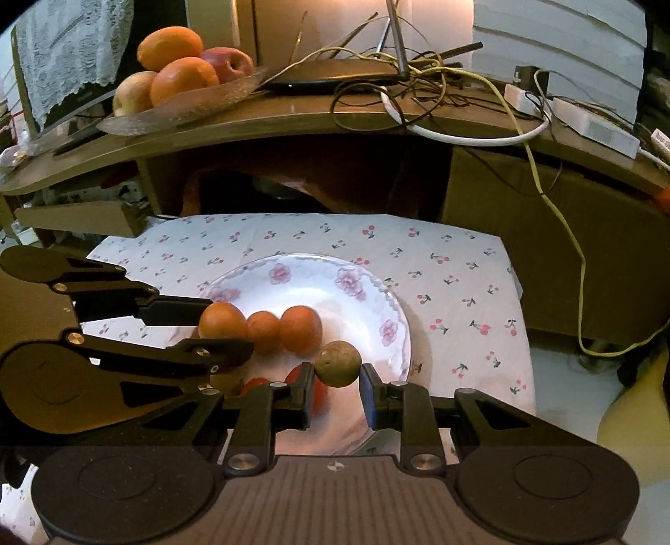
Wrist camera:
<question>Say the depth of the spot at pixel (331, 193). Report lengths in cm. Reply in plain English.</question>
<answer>In this image, the depth of the spot at pixel (331, 193) is roughly 38.1 cm.</answer>
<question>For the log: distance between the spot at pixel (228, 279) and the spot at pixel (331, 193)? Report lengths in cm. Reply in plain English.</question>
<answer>Taking depth into account, the spot at pixel (228, 279) and the spot at pixel (331, 193) are 18.9 cm apart.</answer>
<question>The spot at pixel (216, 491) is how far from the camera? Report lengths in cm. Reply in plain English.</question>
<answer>The spot at pixel (216, 491) lies at roughly 4.5 cm from the camera.</answer>
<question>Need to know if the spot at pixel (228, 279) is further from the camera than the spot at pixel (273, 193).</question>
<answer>No.</answer>
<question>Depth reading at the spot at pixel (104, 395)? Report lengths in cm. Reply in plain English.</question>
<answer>The spot at pixel (104, 395) has a depth from the camera of 7.7 cm.</answer>
